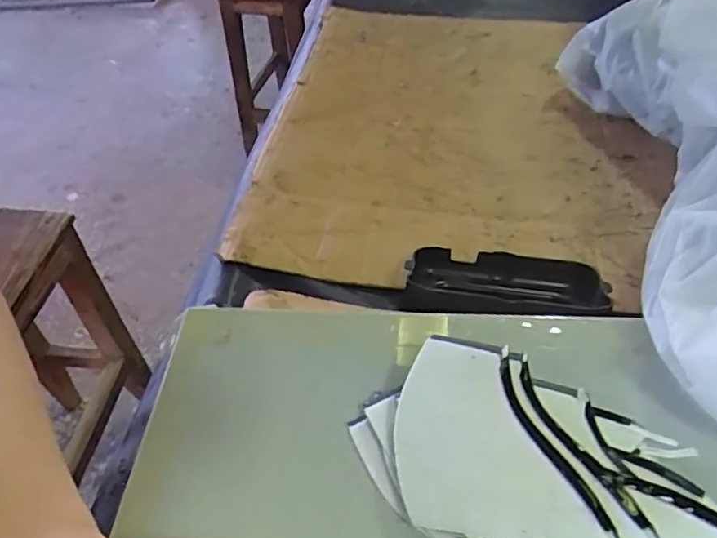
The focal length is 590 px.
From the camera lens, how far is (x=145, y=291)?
132.9cm

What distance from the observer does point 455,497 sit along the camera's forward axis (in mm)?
217

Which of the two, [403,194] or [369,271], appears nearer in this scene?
[369,271]

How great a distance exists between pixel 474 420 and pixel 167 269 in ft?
4.12

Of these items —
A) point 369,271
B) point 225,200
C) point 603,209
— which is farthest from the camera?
point 225,200

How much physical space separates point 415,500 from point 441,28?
0.56m

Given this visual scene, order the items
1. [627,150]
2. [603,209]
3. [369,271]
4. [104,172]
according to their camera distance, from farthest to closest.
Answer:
[104,172]
[627,150]
[603,209]
[369,271]

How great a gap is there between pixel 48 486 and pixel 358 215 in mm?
266

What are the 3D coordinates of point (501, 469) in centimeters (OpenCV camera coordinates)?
(5.2, 7.3, 21.7)

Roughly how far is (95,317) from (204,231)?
0.57m

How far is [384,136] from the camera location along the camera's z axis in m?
0.49

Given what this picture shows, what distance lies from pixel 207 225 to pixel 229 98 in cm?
56.2

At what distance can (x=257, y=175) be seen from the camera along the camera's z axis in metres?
0.45

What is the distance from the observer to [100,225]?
4.701 ft

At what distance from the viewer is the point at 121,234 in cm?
144.7

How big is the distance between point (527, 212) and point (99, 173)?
1.53 metres

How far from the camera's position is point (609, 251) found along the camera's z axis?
39.3cm

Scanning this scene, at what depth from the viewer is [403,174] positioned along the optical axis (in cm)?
45.6

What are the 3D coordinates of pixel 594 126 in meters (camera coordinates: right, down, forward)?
(0.200, -0.121, 0.505)

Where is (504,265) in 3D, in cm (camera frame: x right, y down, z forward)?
(9.0, -0.2, 36.6)

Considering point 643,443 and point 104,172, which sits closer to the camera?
point 643,443

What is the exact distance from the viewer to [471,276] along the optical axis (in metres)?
0.37

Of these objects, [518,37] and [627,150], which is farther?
[518,37]
